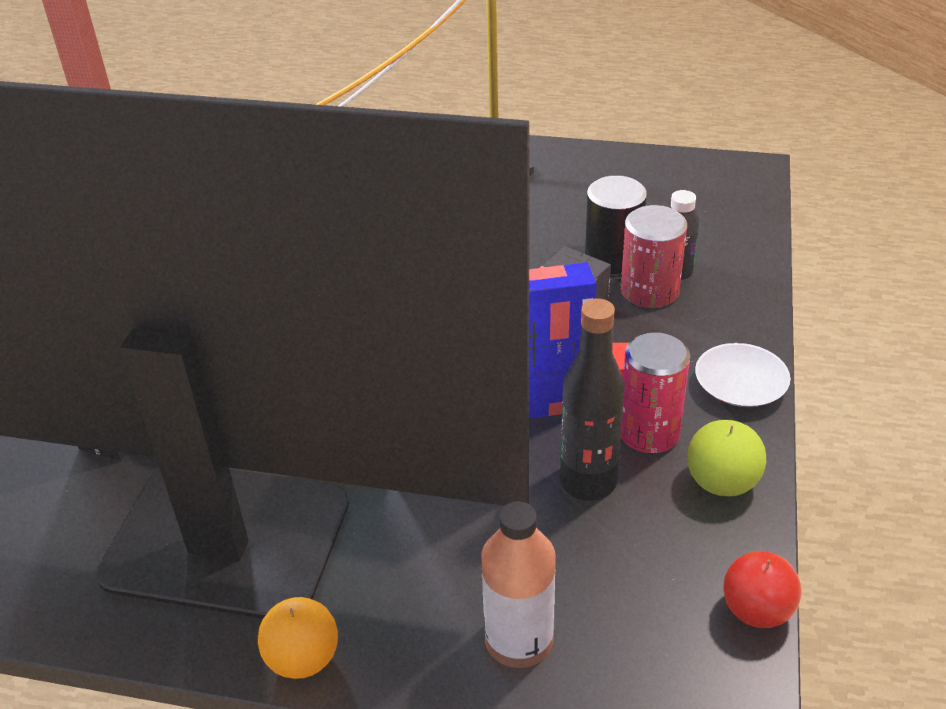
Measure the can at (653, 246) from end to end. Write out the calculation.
Actual size ≈ 12.5 cm
Opposite edges: (649, 307), (657, 205)
Size in pixels = √((657 - 649)² + (307 - 205)²) = 102 px
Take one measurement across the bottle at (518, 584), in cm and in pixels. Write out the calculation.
Actual size ≈ 6.1 cm
Opposite edges: (482, 584), (554, 584)
Size in pixels = 554 - 482 = 72 px
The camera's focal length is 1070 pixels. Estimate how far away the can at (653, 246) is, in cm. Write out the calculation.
Distance from the camera = focal length · actual size / size in pixels = 1070 · 12.5 / 102 = 131.1 cm
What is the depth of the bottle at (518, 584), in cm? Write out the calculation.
Distance from the camera = focal length · actual size / size in pixels = 1070 · 6.1 / 72 = 90.7 cm
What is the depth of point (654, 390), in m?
1.09
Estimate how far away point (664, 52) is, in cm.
377.3
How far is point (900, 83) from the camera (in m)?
3.54
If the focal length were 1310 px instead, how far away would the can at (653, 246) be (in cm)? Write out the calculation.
Distance from the camera = focal length · actual size / size in pixels = 1310 · 12.5 / 102 = 160.5 cm
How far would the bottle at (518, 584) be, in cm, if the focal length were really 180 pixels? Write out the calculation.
Distance from the camera = focal length · actual size / size in pixels = 180 · 6.1 / 72 = 15.2 cm
